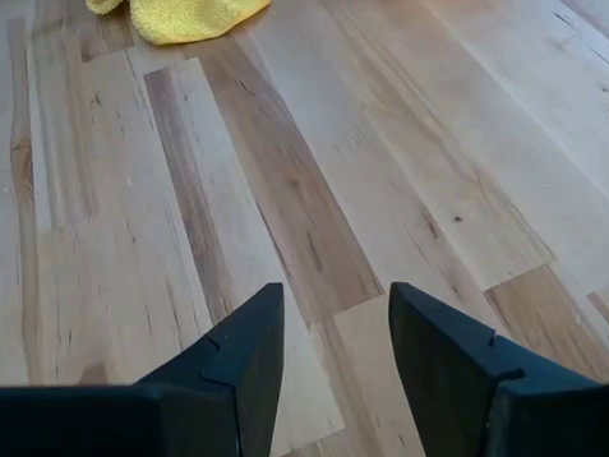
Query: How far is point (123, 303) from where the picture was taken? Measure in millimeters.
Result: 225 mm
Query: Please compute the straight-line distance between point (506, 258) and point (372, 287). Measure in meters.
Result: 0.072 m
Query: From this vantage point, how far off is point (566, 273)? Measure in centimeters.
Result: 20.8 cm
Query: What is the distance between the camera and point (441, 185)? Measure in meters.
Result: 0.241 m
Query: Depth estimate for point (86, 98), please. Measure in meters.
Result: 0.312 m
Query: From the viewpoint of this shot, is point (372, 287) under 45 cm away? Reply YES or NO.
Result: YES
